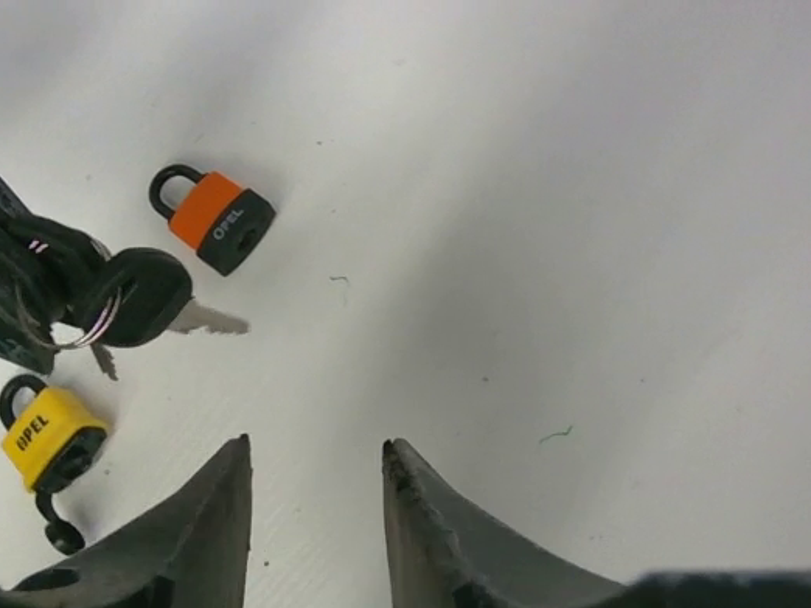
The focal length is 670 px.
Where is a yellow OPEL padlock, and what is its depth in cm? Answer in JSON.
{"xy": [53, 439], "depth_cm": 34.2}
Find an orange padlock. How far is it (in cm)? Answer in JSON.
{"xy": [222, 216], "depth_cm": 35.2}
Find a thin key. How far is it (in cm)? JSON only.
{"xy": [236, 327], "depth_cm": 36.5}
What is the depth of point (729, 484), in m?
0.308
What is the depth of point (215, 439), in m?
0.357
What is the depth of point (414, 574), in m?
0.096
